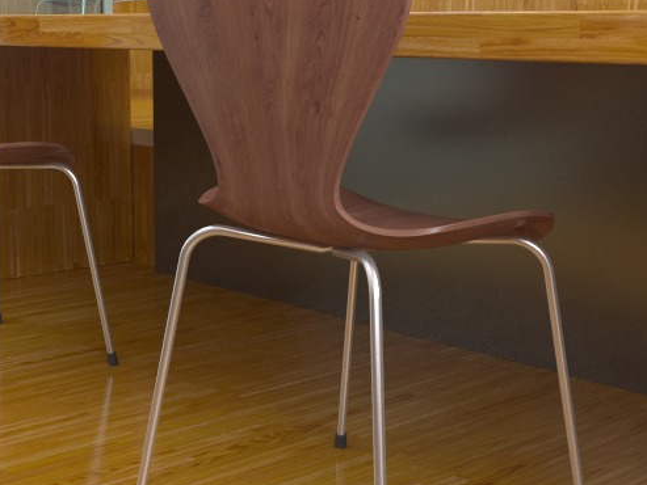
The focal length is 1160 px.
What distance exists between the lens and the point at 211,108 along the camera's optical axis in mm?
1263

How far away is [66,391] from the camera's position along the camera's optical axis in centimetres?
190

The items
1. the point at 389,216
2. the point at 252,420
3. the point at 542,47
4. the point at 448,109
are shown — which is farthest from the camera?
the point at 448,109

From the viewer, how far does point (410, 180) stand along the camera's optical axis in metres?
2.27

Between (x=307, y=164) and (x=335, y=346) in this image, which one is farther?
(x=335, y=346)

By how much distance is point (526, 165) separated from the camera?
6.81 feet

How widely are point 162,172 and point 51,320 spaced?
23.2 inches

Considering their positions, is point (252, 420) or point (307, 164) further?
point (252, 420)

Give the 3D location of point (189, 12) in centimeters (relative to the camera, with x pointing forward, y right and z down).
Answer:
(125, -14, -24)

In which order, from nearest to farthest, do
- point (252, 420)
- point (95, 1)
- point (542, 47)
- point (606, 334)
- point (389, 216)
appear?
1. point (542, 47)
2. point (389, 216)
3. point (252, 420)
4. point (606, 334)
5. point (95, 1)

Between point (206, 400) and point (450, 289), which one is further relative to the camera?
point (450, 289)

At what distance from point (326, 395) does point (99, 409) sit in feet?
1.22

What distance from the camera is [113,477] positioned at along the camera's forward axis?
1.53 metres

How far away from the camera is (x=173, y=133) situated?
9.12 ft

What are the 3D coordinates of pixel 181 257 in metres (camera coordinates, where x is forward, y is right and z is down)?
(1.34, -0.16, 0.02)

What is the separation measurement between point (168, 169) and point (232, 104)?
1603 millimetres

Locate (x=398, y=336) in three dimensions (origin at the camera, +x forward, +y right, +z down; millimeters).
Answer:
(2306, 148, 186)

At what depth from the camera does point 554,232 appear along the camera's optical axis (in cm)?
205

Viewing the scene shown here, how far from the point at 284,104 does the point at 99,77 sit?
1787mm

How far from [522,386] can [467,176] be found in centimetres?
42

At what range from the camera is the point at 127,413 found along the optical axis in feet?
5.89

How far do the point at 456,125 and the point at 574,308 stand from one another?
41 centimetres

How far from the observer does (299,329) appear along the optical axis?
7.68ft
